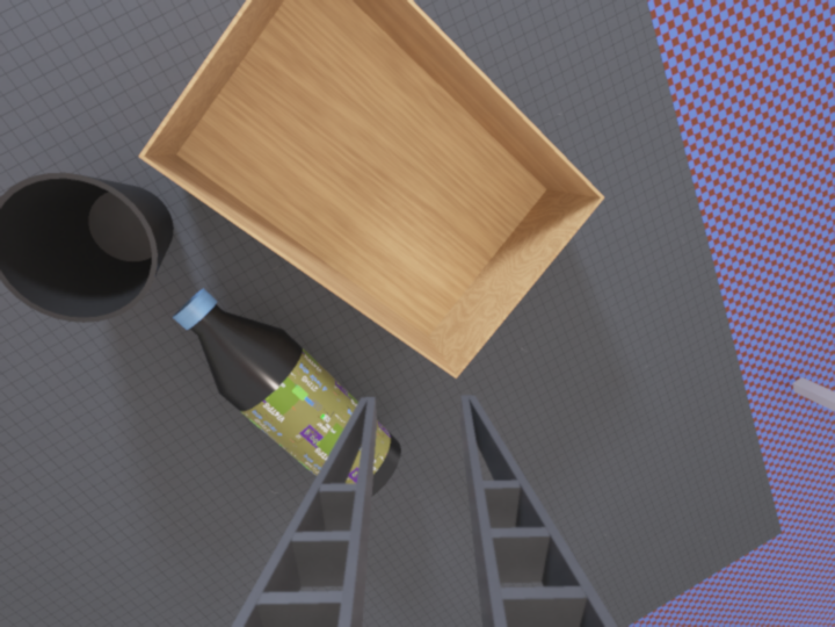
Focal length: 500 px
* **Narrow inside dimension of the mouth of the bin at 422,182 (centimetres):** 16.6
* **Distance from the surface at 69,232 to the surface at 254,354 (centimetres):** 14.8
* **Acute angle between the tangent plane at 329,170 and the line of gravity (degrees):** 90
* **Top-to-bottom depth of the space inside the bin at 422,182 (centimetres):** 8.5
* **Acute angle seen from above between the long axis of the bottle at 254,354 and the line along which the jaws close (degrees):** 52
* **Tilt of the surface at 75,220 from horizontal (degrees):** 83
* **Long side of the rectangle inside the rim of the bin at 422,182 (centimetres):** 24.8
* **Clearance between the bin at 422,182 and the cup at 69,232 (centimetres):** 2.1
